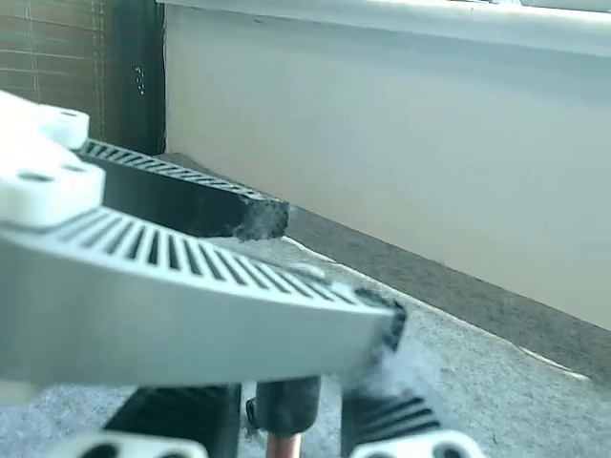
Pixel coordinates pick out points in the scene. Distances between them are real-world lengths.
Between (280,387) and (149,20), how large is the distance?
708 millimetres

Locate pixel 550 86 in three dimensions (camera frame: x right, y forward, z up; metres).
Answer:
(0.217, 0.401, 0.133)

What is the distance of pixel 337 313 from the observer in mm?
72

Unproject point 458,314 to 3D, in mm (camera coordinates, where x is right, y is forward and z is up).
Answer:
(136, 411, -81)

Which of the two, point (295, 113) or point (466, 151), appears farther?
point (295, 113)

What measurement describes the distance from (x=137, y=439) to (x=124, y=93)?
722 mm

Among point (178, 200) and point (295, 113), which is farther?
point (295, 113)

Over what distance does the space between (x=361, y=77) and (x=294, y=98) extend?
0.107 meters

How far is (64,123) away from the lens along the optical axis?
0.114m

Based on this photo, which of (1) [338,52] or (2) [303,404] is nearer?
(2) [303,404]

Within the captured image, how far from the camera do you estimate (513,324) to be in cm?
40.5

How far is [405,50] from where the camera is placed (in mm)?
473

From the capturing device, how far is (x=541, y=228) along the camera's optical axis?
43.4cm

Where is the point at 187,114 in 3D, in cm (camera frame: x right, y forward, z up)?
(-21.5, 72.1, 19.4)

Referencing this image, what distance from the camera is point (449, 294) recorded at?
44.4 centimetres

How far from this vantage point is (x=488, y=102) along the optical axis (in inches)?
17.18

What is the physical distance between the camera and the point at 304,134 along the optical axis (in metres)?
0.585

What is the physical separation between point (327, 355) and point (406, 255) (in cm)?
45.6

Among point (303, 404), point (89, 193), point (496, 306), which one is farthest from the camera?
point (496, 306)

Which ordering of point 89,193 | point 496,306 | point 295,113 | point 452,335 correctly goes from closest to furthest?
1. point 89,193
2. point 452,335
3. point 496,306
4. point 295,113

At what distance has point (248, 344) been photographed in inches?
2.54

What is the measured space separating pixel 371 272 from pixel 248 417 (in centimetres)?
23.5

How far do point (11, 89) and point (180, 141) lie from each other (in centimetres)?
24.8
